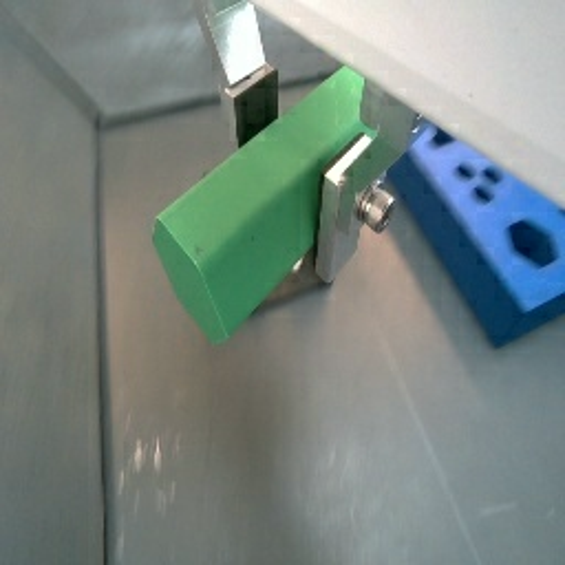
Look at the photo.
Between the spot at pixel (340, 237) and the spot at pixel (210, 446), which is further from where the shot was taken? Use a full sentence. As for the spot at pixel (210, 446) and the spot at pixel (340, 237), the farther away is the spot at pixel (210, 446).
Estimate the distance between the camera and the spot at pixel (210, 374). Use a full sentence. In camera coordinates, the spot at pixel (210, 374) has a depth of 30.2 cm.
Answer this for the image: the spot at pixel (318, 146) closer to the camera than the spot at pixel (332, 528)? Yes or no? Yes
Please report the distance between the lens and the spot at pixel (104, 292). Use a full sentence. The distance between the lens and the spot at pixel (104, 292) is 34.0 cm.
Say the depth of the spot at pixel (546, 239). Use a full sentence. Looking through the camera, the spot at pixel (546, 239) is about 31.4 cm away.
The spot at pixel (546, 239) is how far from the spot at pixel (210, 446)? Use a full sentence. The estimated distance from the spot at pixel (546, 239) to the spot at pixel (210, 446) is 33.0 cm.
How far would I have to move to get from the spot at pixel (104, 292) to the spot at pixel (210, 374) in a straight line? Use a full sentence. Taking depth into account, the spot at pixel (104, 292) and the spot at pixel (210, 374) are 13.0 cm apart.
